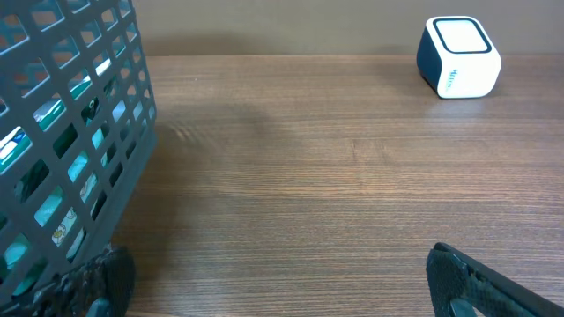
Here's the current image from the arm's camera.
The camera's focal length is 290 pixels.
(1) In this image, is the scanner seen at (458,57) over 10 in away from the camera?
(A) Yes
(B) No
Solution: A
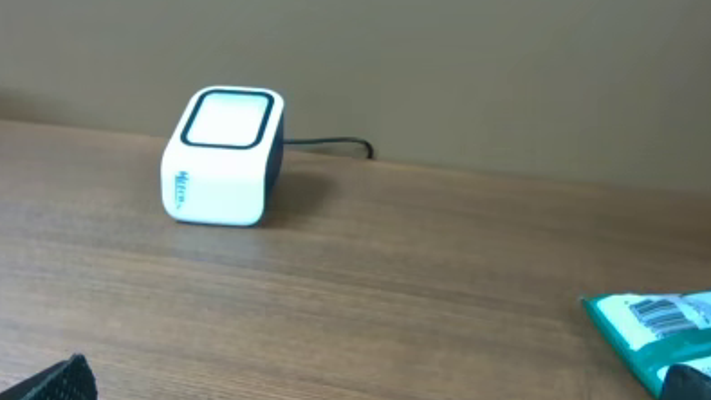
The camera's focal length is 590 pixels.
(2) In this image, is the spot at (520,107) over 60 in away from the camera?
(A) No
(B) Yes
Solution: A
